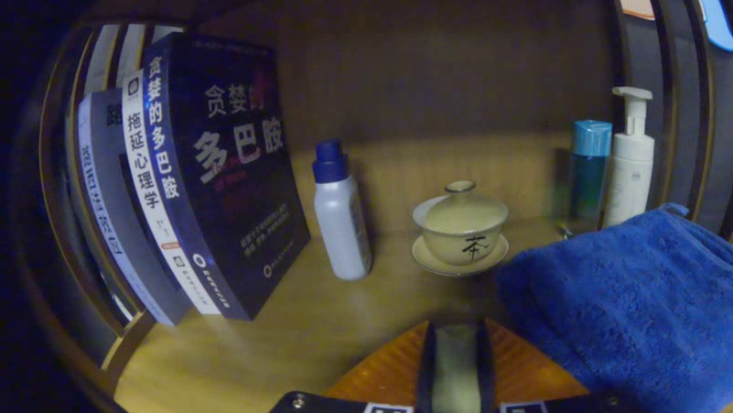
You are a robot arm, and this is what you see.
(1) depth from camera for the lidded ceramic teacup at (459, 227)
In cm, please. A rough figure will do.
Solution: 21 cm
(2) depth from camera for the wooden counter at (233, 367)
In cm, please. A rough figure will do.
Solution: 18 cm
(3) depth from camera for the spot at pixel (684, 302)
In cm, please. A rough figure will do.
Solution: 8 cm
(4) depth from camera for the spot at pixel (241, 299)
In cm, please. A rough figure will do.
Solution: 23 cm
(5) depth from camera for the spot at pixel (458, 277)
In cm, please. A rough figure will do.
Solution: 24 cm
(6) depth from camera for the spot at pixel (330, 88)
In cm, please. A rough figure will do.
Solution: 30 cm
